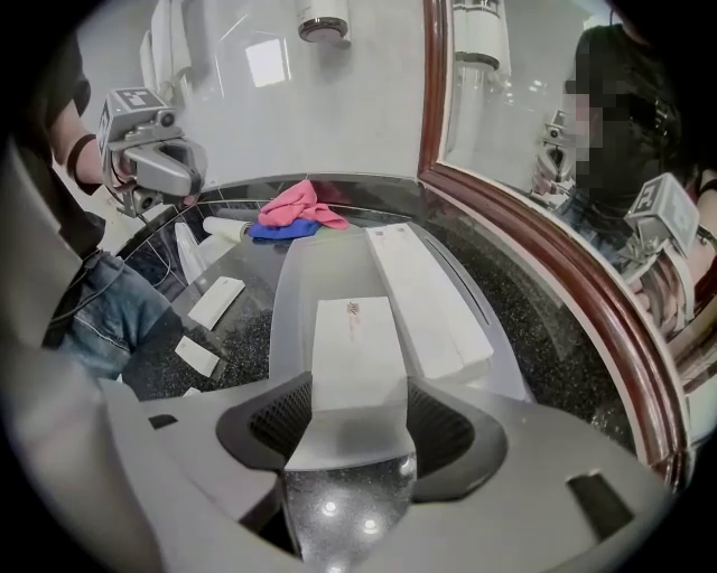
Q1. Which is closer to the camera if you compare the small packet at pixel (353, 336) and the long packet at pixel (426, 285)?
A1. small packet

Q2. How do the spot at pixel (406, 300) and the spot at pixel (385, 383) compare, which is closer to the camera?
A2. spot at pixel (385, 383)

Q3. How far would I have to move to get from the spot at pixel (406, 300) to the long packet at pixel (426, 285) in a straight line in inches? Just the number.
A3. 1.0

Q4. Depth order question: does the spot at pixel (502, 284) come after the spot at pixel (221, 244) going away from the camera? Return a boolean.
A4. false

